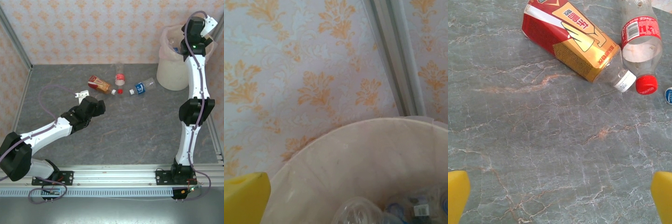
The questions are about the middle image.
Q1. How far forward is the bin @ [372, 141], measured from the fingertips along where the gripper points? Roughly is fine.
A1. Around 12 cm.

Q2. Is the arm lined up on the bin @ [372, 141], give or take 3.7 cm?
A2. No.

